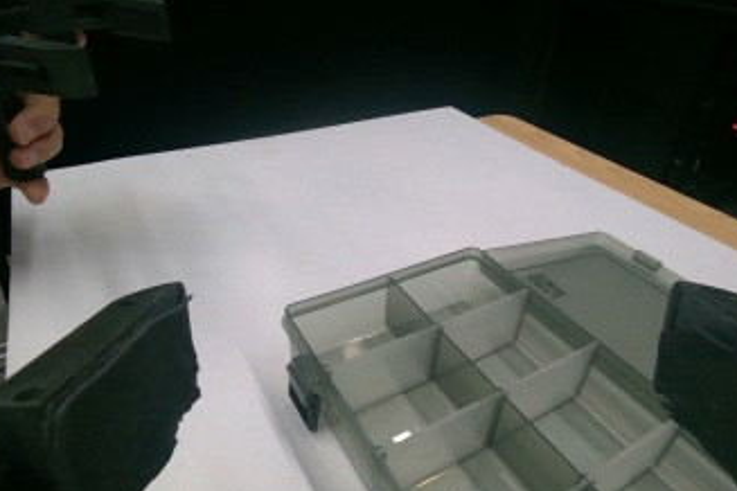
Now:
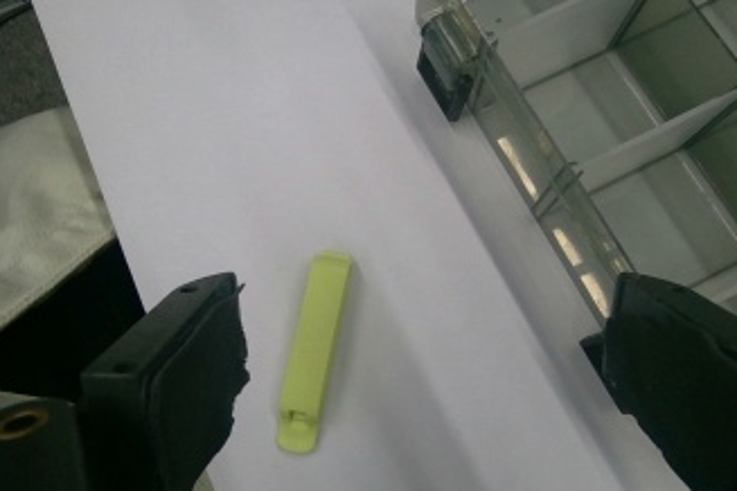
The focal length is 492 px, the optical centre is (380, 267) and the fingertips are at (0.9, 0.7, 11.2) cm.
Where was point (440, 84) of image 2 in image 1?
[300, 403]
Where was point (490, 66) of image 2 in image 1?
[329, 387]
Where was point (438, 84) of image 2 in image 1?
[299, 403]
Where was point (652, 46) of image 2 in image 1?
[461, 379]
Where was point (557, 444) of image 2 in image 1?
out of view
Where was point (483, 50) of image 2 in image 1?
[323, 377]
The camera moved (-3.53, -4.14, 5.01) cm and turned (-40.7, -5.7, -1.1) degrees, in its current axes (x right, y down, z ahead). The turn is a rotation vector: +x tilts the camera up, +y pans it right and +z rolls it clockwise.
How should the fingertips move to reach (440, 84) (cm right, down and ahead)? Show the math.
Match in image 1: (300, 403)
Lens distortion: small
Without the rotation = (300, 403) rotated by (40.7, 5.7, 1.1) degrees = (349, 34)
Shift in x = 349 − 440 = -91 px
Pixels from centre = 349 − 380 = -31 px
Depth = (focal length × move right − pixels from centre × move ahead) / shift = (492 × (-3.53) − (-31) × 5.01) / (-91) = (-1736.76 − (-155.31)) / (-91) = -1581.45 / (-91) = 17.4 cm
Right of the camera = (x − centre x) × depth / focal length = (440 − 380) × 17.4 / 492 = 2.1 cm
Down from the camera = (y − centre y) × depth / focal length = (84 − 267) × 17.4 / 492 = -6.5 cm
From the fingertips = (right, down, depth) − fingertips = (2.1, -6.5, 17.4) − (0.9, 0.7, 11.2) = (1.2, -7.2, 6.2) cm
Between the fingers? no
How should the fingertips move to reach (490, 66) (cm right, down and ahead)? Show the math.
Match in image 1: (329, 387)
Lens distortion: small
Without the rotation = (329, 387) rotated by (40.7, 5.7, 1.1) degrees = (379, 16)
Shift in x = 379 − 490 = -111 px
Pixels from centre = 379 − 380 = -1 px
Depth = (focal length × move right − pixels from centre × move ahead) / shift = (492 × (-3.53) − (-1) × 5.01) / (-111) = (-1736.76 − (-5.01)) / (-111) = -1731.75 / (-111) = 15.6 cm
Right of the camera = (x − centre x) × depth / focal length = (490 − 380) × 15.6 / 492 = 3.5 cm
Down from the camera = (y − centre y) × depth / focal length = (66 − 267) × 15.6 / 492 = -6.4 cm
From the fingertips = (right, down, depth) − fingertips = (3.5, -6.4, 15.6) − (0.9, 0.7, 11.2) = (2.6, -7.1, 4.4) cm
Between the fingers? no
